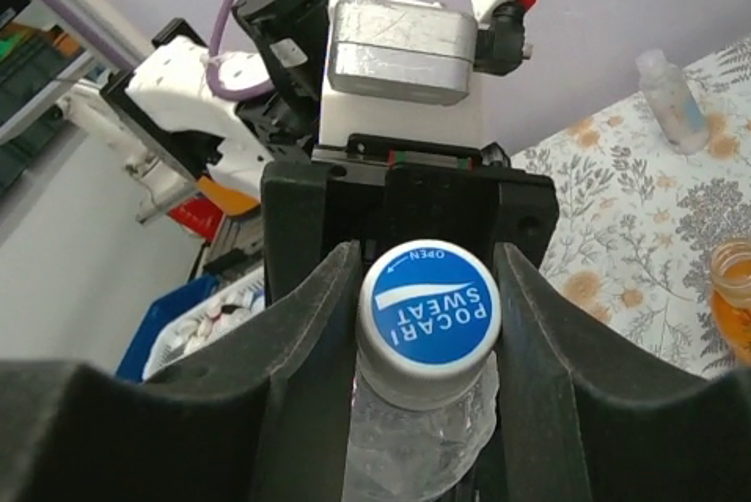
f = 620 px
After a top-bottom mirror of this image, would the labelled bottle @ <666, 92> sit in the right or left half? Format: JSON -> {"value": "right"}
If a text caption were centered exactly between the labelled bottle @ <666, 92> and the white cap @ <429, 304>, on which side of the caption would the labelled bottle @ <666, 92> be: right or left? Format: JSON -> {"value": "right"}
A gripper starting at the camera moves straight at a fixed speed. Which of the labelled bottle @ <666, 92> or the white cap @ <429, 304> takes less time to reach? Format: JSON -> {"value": "the white cap"}
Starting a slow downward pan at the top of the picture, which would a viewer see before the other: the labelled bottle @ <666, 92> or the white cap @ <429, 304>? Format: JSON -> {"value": "the labelled bottle"}
